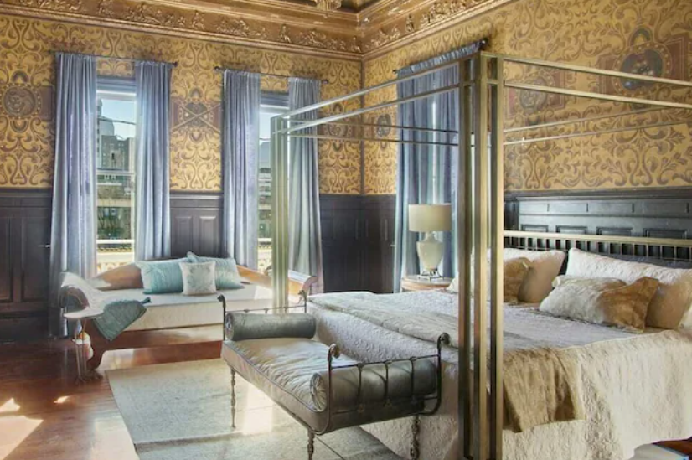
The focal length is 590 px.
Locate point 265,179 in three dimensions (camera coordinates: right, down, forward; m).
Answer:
(-1.02, -0.64, 7.37)

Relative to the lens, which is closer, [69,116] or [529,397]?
[529,397]

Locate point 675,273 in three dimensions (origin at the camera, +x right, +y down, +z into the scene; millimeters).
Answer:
(1997, 253, 3990)

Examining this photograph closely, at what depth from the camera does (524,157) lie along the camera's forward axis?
18.6 ft

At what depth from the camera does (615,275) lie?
436 cm

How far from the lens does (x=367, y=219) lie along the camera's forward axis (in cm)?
781

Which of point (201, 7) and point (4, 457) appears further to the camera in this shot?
point (201, 7)

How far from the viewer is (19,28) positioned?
574 centimetres

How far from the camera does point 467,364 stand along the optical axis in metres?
2.88

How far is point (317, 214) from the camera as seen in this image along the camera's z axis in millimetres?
7346

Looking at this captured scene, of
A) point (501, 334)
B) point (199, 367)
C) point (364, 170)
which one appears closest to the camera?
point (501, 334)

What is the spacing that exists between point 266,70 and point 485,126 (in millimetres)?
4881

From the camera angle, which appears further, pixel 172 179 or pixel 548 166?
pixel 172 179

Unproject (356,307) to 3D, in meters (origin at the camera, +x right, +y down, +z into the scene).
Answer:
(0.06, 0.53, 4.21)

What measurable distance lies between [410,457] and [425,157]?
12.5 feet

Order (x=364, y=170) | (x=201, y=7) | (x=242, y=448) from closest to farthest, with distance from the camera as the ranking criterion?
(x=242, y=448) < (x=201, y=7) < (x=364, y=170)

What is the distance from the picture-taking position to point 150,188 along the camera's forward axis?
20.9 ft

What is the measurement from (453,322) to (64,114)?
4.53m

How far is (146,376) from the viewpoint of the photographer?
486cm

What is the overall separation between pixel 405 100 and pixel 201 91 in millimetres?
4237

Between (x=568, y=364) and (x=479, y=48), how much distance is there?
3.68 m

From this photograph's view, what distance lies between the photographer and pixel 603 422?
3.29 meters

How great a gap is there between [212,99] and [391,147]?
2258 mm
